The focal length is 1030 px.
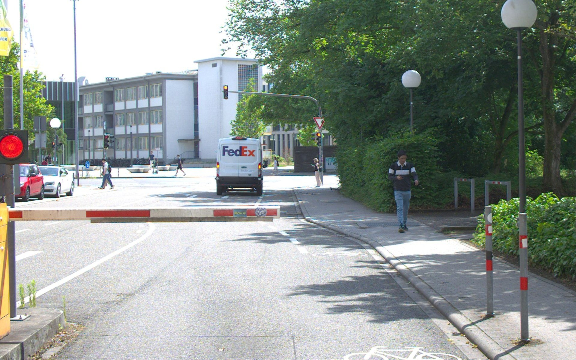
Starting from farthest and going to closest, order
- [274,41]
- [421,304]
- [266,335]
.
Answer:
[274,41], [421,304], [266,335]

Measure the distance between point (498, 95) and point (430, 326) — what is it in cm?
2175

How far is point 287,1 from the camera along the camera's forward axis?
50.8 meters

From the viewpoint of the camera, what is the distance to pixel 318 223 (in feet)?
81.5

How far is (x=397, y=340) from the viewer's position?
891 centimetres

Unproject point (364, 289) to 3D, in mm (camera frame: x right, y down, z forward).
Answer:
(945, 1361, 12463)

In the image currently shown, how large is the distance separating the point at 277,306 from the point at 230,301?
641mm

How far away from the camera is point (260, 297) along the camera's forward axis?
38.2 feet

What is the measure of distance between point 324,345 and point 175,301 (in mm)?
3084

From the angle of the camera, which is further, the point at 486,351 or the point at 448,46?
the point at 448,46

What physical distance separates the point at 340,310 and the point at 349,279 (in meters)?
2.85

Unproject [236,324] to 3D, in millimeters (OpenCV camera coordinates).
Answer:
(-465, 1383, 9636)

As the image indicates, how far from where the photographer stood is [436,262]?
1488 cm

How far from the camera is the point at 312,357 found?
8.10 metres

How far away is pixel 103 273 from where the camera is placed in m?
14.0

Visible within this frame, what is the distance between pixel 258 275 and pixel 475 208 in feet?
49.2

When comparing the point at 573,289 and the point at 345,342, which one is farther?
the point at 573,289

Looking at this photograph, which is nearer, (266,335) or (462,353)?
(462,353)

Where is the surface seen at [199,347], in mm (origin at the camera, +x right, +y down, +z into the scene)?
(-707, 1390, 8383)

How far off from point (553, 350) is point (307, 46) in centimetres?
3710

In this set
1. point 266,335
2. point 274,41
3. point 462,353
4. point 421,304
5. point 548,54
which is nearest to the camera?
point 462,353

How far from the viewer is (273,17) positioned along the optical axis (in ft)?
164

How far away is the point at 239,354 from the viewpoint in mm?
8171
